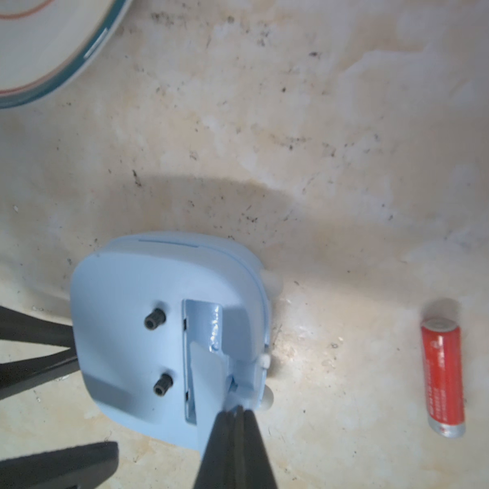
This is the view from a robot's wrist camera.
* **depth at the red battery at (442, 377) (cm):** 11.4
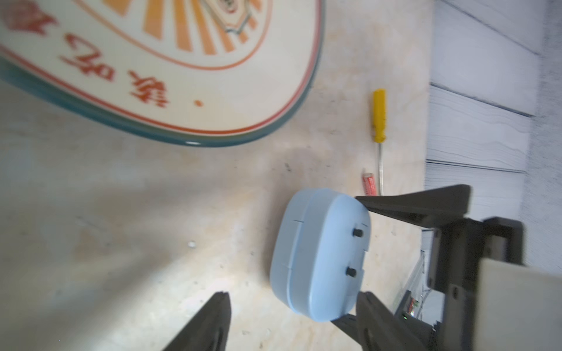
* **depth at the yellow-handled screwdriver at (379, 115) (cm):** 27.0
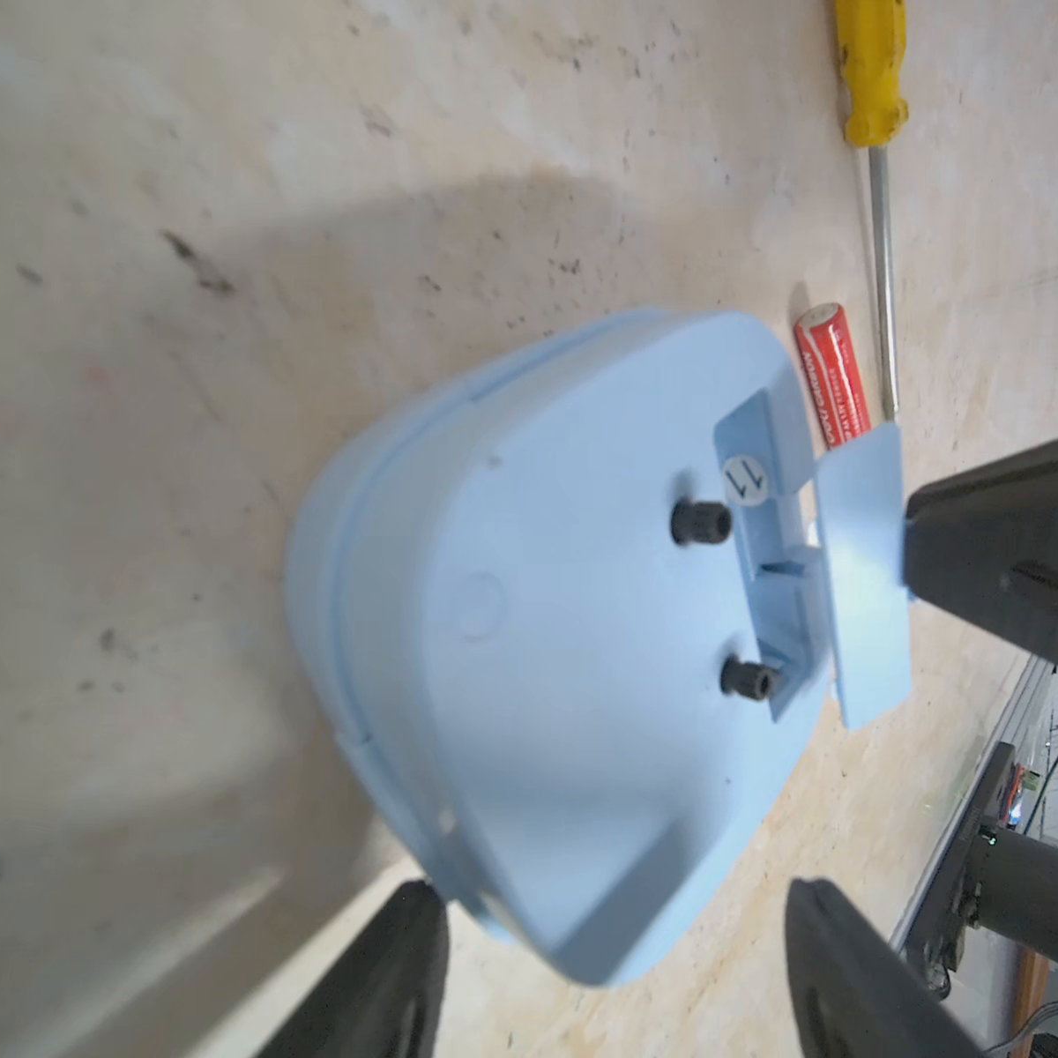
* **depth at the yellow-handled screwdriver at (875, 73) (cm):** 16.3
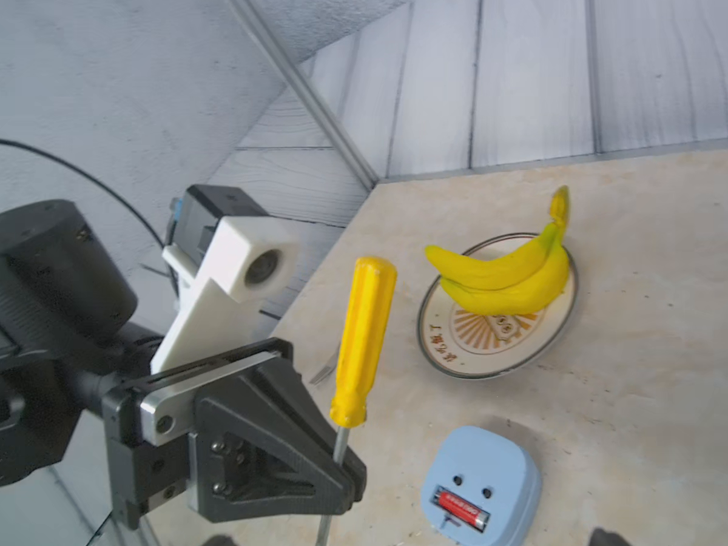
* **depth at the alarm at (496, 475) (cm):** 33.7
